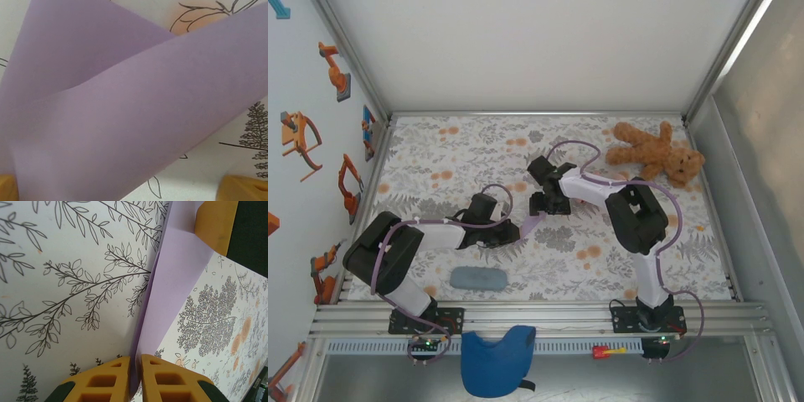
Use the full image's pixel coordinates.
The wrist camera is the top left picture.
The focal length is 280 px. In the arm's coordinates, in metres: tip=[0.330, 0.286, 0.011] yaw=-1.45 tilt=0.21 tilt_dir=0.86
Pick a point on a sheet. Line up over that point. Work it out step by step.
Sheet: pixel (125, 124)
Where the gripper would land: (120, 188)
Error right in the picture ≈ 0.002 m
Error up in the picture ≈ 0.028 m
Picture right, in the arm's axes = (cos(yaw), sin(yaw)) = (cos(-1.45), sin(-1.45)) = (0.121, -0.993)
Picture up, in the arm's axes = (-sin(yaw), cos(yaw)) = (0.993, 0.121)
Move = error right × picture right + error up × picture up = 0.002 × (0.121, -0.993) + 0.028 × (0.993, 0.121) = (0.028, 0.001) m
Target = tip + move = (0.330, 0.286) + (0.028, 0.001) = (0.358, 0.287) m
Distance to move = √(0.028² + 0.001²) = 0.028 m
Lined up before moving (within 0.02 m)? 0.028 ≥ 0.02, so no
